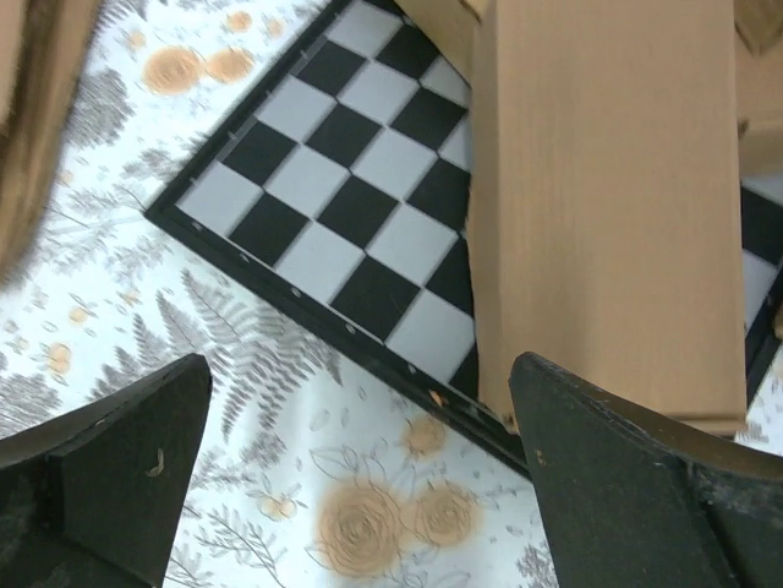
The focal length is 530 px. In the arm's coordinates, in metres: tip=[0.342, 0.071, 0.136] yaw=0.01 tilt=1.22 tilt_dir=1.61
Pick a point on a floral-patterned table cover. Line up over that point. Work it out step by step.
Floral-patterned table cover: at (348, 496)
Spot straight below the gripper: (384, 421)
Error right in the image ≈ -0.018 m
Error up in the image ≈ -0.037 m
Image right, in the arm's axes = (cos(yaw), sin(yaw)) = (cos(0.01), sin(0.01)) = (1.000, 0.010)
Image up, in the arm's axes = (-sin(yaw), cos(yaw)) = (-0.010, 1.000)
Move = error right · image right + error up · image up = -0.018 · (1.000, 0.010) + (-0.037) · (-0.010, 1.000) = (-0.018, -0.037) m
Goal = tip + move = (0.342, 0.071) + (-0.018, -0.037) = (0.324, 0.034) m
Distance to move = √((-0.018)² + (-0.037)²) = 0.041 m
Already lined up (within 0.02 m)? 0.041 ≥ 0.02, so no
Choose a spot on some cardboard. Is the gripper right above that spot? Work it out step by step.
Cardboard: at (607, 250)
Spot straight below the gripper: (384, 421)
Error right in the image ≈ 0.091 m
Error up in the image ≈ 0.052 m
Image right, in the arm's axes = (cos(yaw), sin(yaw)) = (cos(0.01), sin(0.01)) = (1.000, 0.010)
Image up, in the arm's axes = (-sin(yaw), cos(yaw)) = (-0.010, 1.000)
Move = error right · image right + error up · image up = 0.091 · (1.000, 0.010) + 0.052 · (-0.010, 1.000) = (0.090, 0.053) m
Goal = tip + move = (0.342, 0.071) + (0.090, 0.053) = (0.432, 0.124) m
Distance to move = √(0.090² + 0.053²) = 0.104 m
Lined up (within 0.02 m)? 0.104 ≥ 0.02, so no
